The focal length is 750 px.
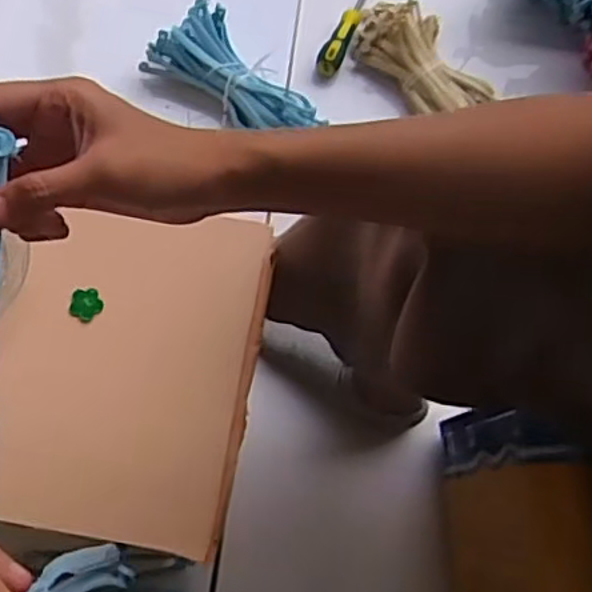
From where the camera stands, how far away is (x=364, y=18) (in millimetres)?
872

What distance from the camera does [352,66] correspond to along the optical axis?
0.882 metres

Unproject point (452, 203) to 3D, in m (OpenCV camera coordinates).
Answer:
(0.069, -0.044, 0.357)

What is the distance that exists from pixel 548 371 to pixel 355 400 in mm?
320

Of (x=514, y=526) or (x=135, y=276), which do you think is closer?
(x=135, y=276)

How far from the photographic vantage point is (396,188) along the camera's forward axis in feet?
1.142

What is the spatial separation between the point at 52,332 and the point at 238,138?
0.840ft

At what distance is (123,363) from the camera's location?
0.538 metres

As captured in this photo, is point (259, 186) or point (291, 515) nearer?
point (259, 186)

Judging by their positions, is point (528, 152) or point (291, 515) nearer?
point (528, 152)

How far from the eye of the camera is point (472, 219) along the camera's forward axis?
0.368 m

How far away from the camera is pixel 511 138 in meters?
0.357

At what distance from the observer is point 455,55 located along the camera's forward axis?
1029 millimetres

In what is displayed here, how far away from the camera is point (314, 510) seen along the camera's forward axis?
0.751 metres

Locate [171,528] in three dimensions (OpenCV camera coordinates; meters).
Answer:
(-0.084, 0.151, 0.498)

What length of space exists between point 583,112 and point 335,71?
1.739 feet

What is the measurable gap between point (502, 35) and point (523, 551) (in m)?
0.603

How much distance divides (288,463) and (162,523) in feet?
0.874

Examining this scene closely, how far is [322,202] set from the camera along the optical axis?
34.6cm

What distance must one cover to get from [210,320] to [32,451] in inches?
6.15

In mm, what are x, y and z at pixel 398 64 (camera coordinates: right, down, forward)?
(109, -259, 846)

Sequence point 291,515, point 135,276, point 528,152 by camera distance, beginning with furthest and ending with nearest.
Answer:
1. point 291,515
2. point 135,276
3. point 528,152

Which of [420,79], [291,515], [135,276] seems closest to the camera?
[135,276]
